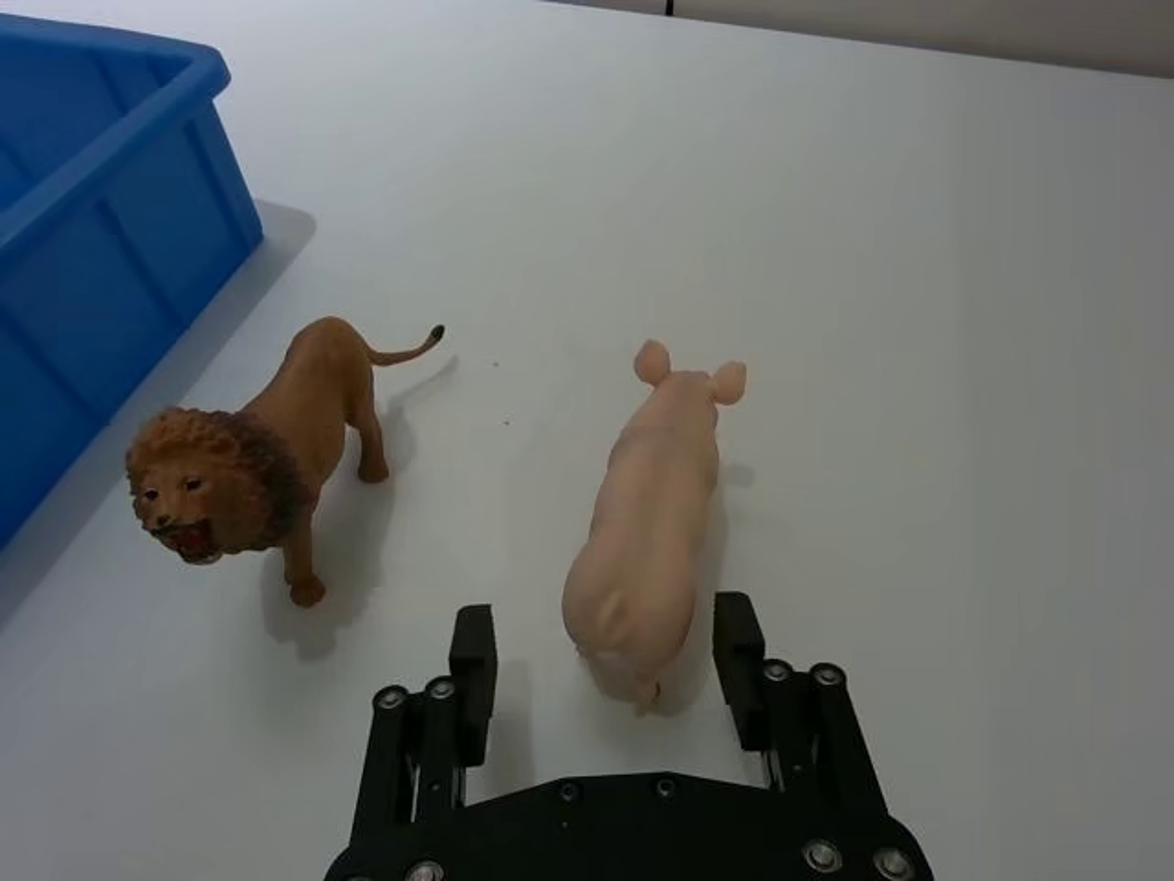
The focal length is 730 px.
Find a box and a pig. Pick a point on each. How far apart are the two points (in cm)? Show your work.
Box: pixel (90, 223), depth ≈ 21.5 cm
Pig: pixel (650, 524), depth ≈ 17.1 cm
Gap in the image plane ≈ 18.4 cm
Depth gap = 21.5 - 17.1 = 4.4 cm
Straight-line distance = √(gap in the image plane² + depth gap²) = √(18.4² + 4.4²) = 18.9 cm
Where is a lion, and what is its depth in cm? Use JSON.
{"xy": [259, 461], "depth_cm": 16.0}
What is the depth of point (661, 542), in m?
0.170
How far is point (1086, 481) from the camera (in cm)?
22.8
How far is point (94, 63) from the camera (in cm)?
25.8
